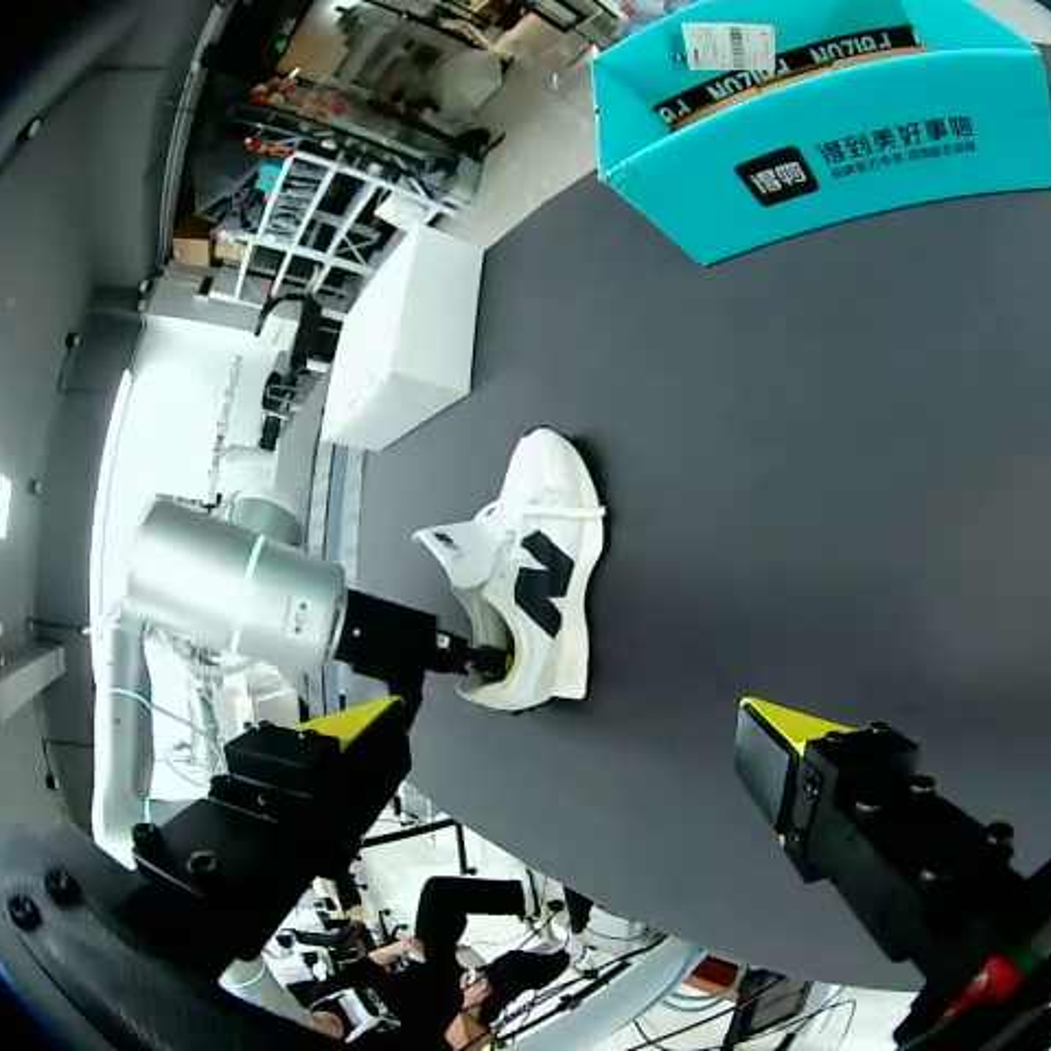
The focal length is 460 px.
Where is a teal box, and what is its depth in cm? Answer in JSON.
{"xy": [767, 185], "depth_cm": 26.6}
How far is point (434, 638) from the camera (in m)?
0.36
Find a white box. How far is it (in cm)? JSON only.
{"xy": [401, 366], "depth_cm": 59.1}
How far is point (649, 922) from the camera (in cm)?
36.4
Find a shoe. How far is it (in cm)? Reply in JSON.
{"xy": [520, 563], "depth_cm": 42.9}
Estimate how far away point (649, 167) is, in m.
0.27
